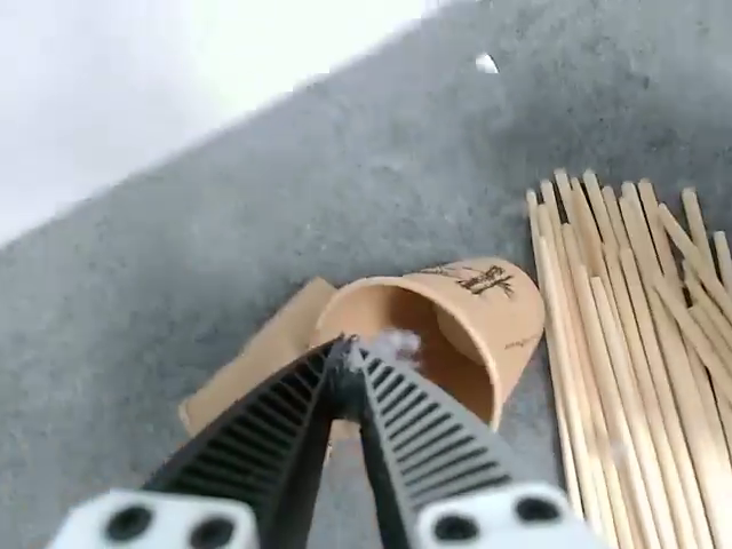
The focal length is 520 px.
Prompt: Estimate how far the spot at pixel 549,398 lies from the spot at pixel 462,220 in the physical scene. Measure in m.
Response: roughly 0.096 m

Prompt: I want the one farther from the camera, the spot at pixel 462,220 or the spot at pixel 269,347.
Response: the spot at pixel 462,220

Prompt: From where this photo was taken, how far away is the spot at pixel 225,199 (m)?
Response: roughly 0.315 m

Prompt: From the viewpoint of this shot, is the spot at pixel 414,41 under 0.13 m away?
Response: no

